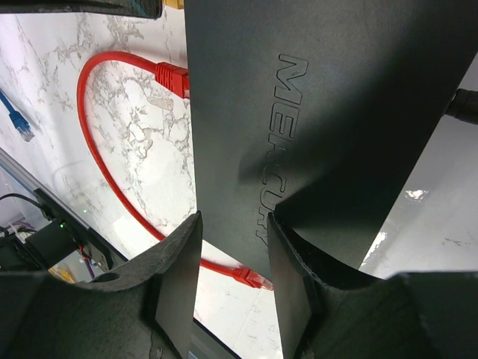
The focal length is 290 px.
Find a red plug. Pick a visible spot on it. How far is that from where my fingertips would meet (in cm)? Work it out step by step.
Where the fingertips would meet: pixel (233, 221), depth: about 14.9 cm
Red plug: pixel (172, 76), depth: about 15.3 cm
Ahead = object depth - fingertip depth = 15.3 - 14.9 = 0.4 cm
Right of the fingertips: about -3.2 cm
Down from the fingertips: about -7.5 cm
Total distance = sqrt(ahead^2 + right^2 + down^2) = sqrt(0.4^2 + (-3.2)^2 + (-7.5)^2) = 8.2 cm
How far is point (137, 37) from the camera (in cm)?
17.6
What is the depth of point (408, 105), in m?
0.086
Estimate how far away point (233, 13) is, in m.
0.104
